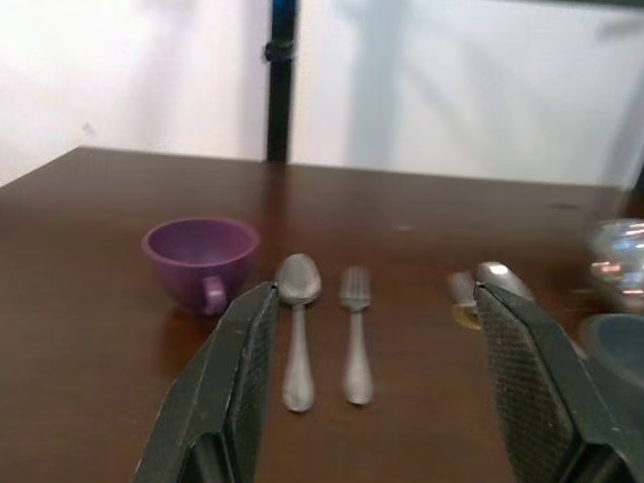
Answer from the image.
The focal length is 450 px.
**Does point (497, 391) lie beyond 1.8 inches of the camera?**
Yes

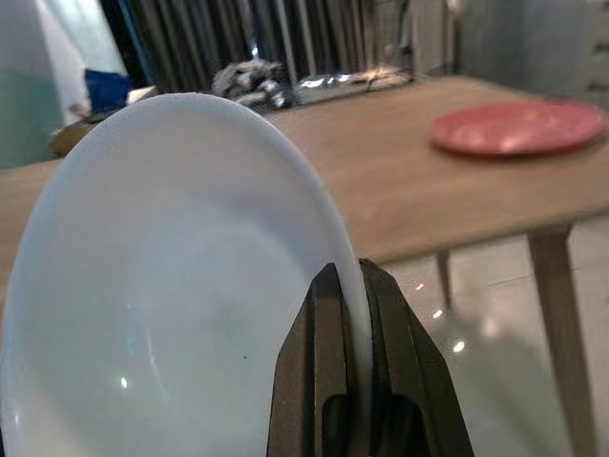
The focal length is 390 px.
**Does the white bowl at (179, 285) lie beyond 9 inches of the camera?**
No

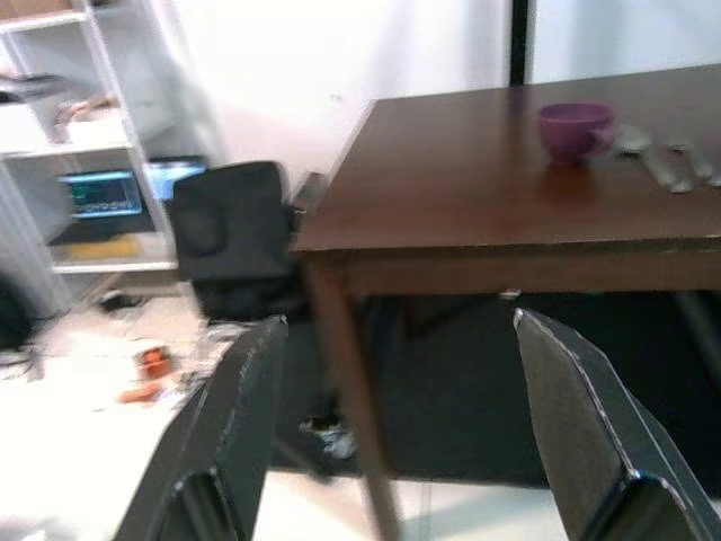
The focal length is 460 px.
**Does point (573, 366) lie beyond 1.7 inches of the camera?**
Yes

